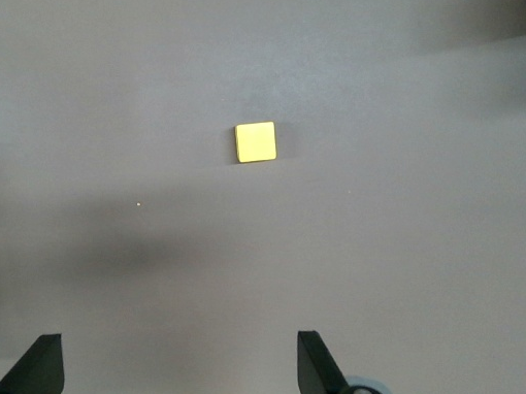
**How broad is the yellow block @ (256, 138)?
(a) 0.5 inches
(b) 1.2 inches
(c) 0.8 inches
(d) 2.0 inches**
d

